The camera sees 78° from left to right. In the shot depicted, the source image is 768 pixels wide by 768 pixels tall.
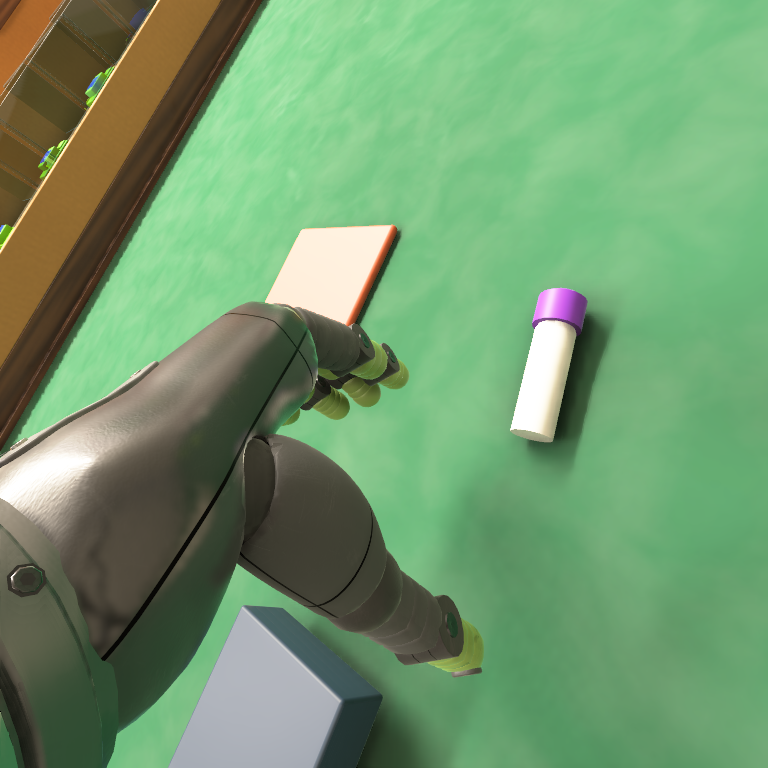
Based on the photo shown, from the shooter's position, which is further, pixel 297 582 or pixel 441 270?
pixel 441 270

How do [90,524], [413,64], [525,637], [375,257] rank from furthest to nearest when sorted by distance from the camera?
[413,64]
[375,257]
[525,637]
[90,524]

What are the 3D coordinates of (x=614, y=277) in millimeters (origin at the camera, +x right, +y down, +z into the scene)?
(119, -55, 247)

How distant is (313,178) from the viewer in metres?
0.478

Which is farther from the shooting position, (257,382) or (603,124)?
(603,124)

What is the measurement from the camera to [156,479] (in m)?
0.076

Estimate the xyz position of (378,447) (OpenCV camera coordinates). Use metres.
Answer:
(-0.003, 0.039, 0.293)

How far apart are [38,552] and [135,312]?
2.047 ft

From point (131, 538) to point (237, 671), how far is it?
0.201 metres

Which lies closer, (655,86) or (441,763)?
(441,763)

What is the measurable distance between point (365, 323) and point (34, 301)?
62.3cm

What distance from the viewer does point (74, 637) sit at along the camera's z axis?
58 mm

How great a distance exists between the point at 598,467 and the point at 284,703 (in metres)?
0.173

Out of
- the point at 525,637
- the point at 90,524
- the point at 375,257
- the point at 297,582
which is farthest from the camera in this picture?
the point at 375,257

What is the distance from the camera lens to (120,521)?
0.069 metres

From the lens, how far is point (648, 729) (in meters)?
0.170

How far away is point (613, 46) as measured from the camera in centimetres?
31.2

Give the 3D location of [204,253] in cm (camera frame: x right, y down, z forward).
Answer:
(-21.1, -15.3, 56.0)

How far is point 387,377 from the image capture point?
209 millimetres

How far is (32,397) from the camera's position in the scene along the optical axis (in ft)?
2.345

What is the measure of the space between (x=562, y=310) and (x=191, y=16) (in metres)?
0.890

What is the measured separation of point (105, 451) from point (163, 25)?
0.947 m

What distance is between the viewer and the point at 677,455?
0.652 feet
